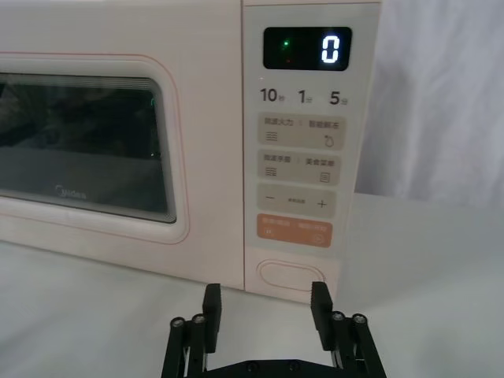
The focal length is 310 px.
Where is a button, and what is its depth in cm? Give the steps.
Pixel: (282, 198)
Edges: (257, 195), (335, 205)
Apparent span = √((335 − 257)² + (205 − 195)²) = 79 px
Physical span ≈ 5.8 cm
Distance = focal length × physical span / apparent span = 310 × 5.8 / 79 = 22.8 cm
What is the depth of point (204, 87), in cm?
21.3
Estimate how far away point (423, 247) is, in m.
0.37
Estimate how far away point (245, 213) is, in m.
0.25
